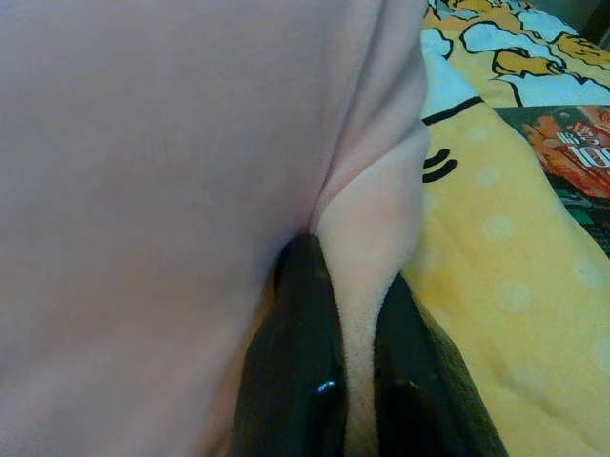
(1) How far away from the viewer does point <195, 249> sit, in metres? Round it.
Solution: 0.08 metres
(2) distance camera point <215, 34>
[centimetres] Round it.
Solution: 7 centimetres
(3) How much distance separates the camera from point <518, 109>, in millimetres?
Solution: 330 millimetres
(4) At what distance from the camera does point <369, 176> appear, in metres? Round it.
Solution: 0.09 metres
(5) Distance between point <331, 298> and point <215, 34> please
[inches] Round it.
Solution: 2 inches
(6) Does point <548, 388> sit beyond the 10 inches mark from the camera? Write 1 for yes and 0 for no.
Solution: 0
